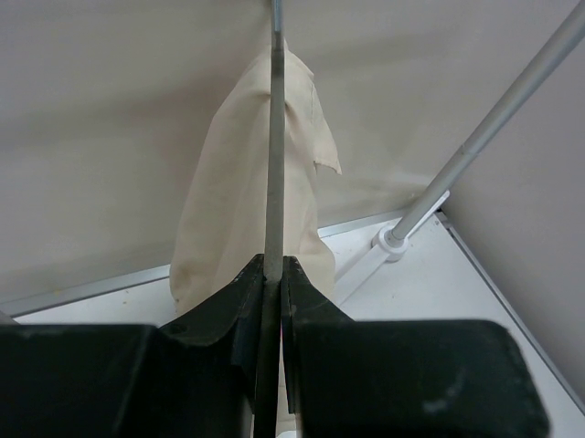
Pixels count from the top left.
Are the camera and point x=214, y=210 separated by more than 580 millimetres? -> no
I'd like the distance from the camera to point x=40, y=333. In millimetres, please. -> about 33 millimetres
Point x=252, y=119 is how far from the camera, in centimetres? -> about 22.5 centimetres
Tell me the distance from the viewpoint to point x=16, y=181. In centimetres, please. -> about 33.9 centimetres
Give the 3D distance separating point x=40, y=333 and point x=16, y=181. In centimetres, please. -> about 39.4 centimetres
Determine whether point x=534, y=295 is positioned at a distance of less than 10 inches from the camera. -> no
